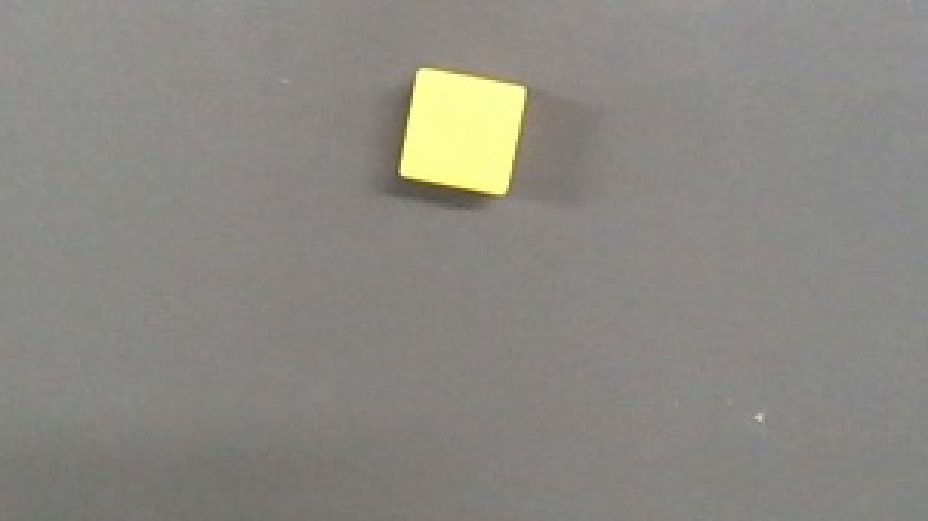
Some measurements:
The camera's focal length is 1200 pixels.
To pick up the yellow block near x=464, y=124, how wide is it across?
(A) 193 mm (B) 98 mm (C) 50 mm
C
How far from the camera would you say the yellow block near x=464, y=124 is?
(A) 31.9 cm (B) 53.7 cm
B
